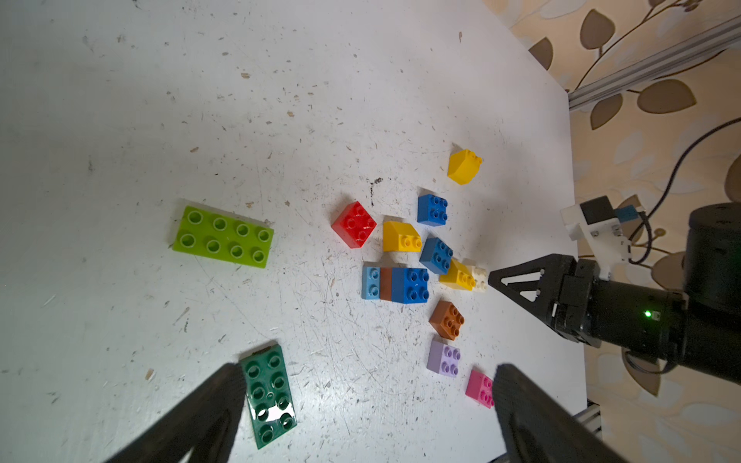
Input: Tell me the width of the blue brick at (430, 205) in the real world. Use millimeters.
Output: Something like 36 mm.
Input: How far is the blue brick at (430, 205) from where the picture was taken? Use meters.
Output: Around 0.314 m.
